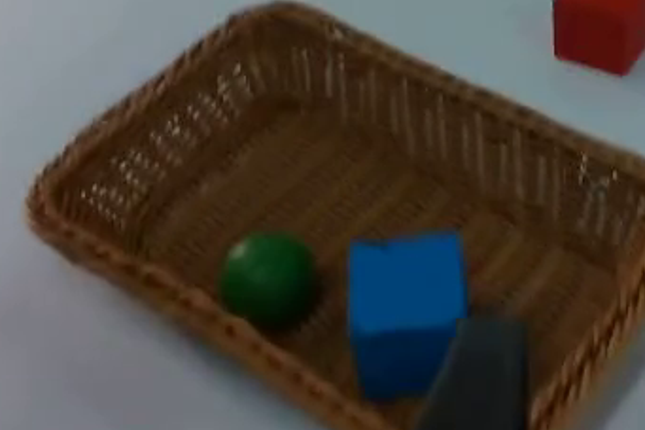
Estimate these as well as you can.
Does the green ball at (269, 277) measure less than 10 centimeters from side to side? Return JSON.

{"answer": true}

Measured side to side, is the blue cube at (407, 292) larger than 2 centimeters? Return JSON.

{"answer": true}

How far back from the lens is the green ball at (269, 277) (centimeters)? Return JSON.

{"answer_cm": 52.7}

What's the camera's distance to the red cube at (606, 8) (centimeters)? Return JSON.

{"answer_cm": 67.2}

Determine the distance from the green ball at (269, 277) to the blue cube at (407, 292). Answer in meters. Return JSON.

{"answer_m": 0.076}

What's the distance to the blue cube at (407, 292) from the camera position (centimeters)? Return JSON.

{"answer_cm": 48.9}

